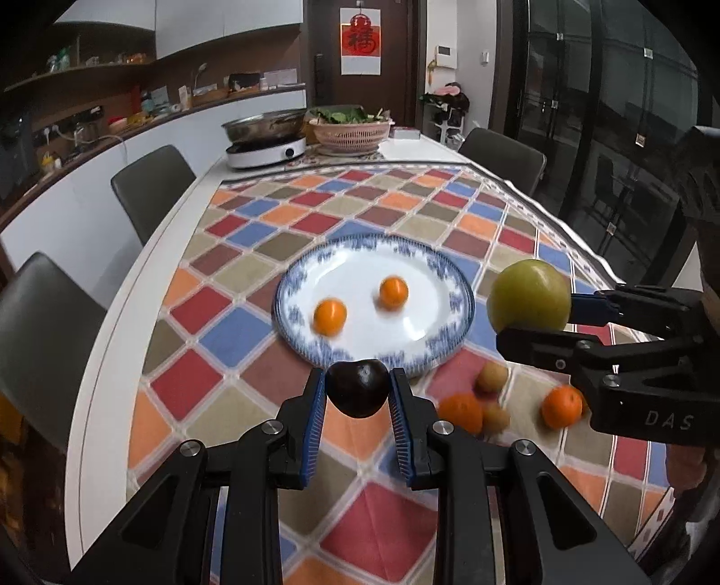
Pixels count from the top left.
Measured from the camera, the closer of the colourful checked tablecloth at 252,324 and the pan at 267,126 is the colourful checked tablecloth.
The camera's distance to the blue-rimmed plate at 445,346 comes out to 24.4 centimetres.
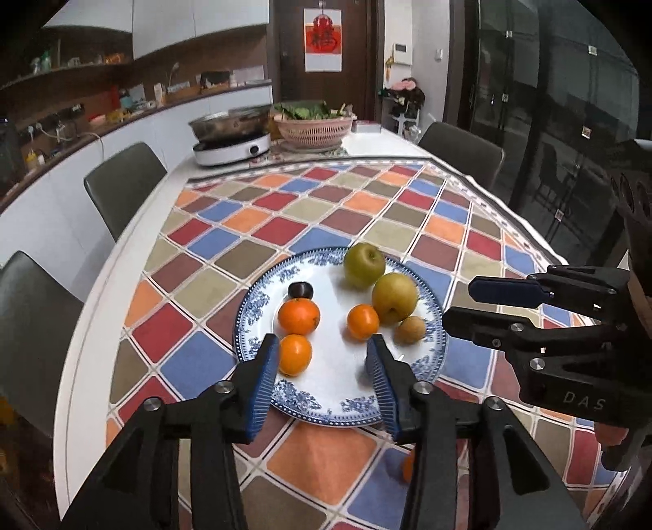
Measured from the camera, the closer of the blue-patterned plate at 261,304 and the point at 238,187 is the blue-patterned plate at 261,304.
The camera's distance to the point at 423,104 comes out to 161.0 centimetres.
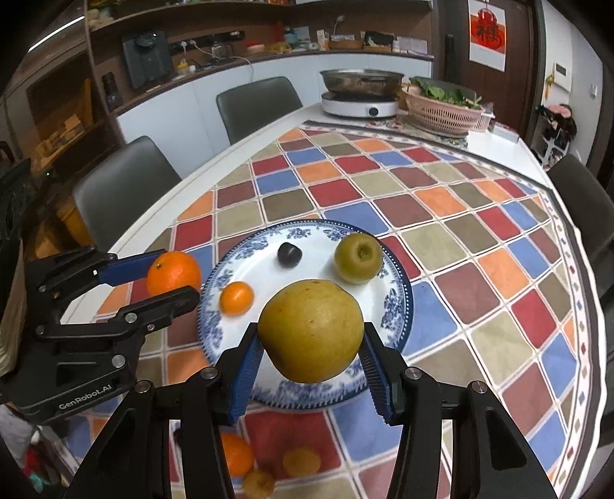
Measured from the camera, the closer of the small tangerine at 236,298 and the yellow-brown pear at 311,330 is the yellow-brown pear.
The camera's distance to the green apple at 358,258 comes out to 21.2 centimetres.
